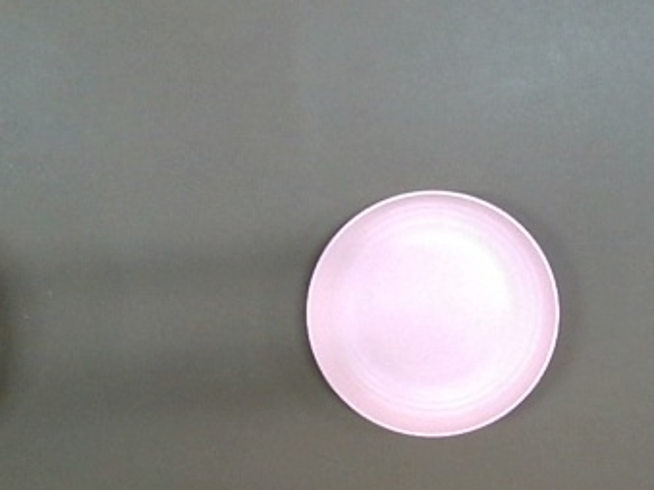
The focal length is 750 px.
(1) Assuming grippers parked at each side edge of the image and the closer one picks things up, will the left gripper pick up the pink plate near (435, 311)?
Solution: No.
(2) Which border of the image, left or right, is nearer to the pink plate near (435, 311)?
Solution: Right.
